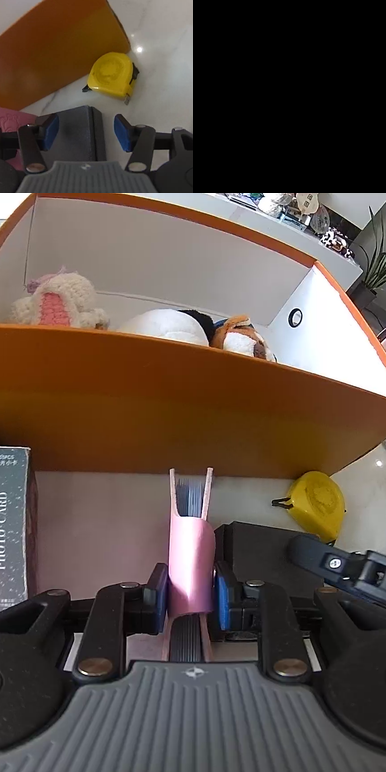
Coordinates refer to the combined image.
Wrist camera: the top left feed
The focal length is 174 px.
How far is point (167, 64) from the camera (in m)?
0.18
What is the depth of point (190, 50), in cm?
17.2
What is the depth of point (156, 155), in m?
0.14
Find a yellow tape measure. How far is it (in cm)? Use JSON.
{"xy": [111, 76], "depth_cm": 18.7}
